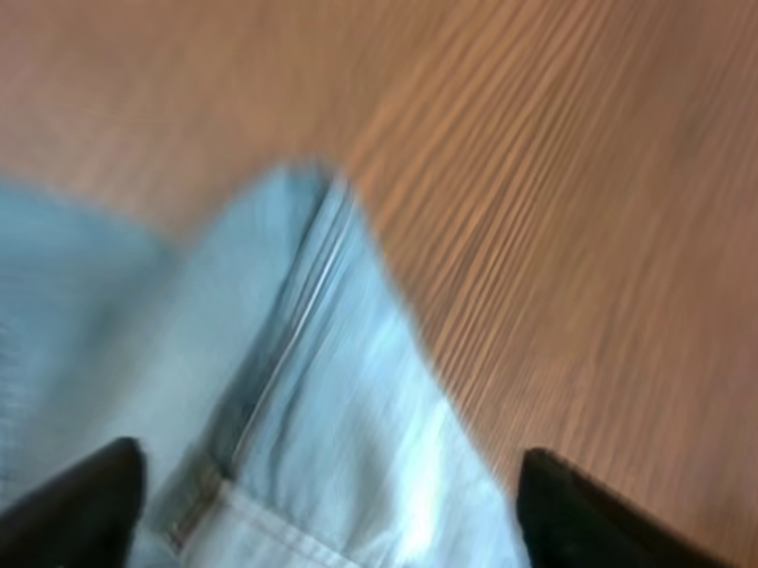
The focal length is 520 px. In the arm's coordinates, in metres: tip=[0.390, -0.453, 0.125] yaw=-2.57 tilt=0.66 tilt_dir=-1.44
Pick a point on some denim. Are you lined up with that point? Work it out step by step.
Denim: pixel (78, 336)
Going straight down, the gripper lands at: (239, 403)
Offset right in the picture ≈ -0.063 m
Offset up in the picture ≈ 0.026 m
Picture right, in the arm's axes = (cos(yaw), sin(yaw)) = (cos(-2.57), sin(-2.57)) = (-0.841, -0.541)
Picture up, in the arm's axes = (-sin(yaw), cos(yaw)) = (0.541, -0.841)
Move = offset right * picture right + offset up * picture up = -0.063 * (-0.841, -0.541) + 0.026 * (0.541, -0.841) = (0.067, 0.012) m
New position = tip + move = (0.390, -0.453) + (0.067, 0.012) = (0.457, -0.441) m
Distance to move = sqrt(0.067^2 + 0.012^2) = 0.068 m
Lined up (within 0.02 m)? 0.068 >= 0.02, so no
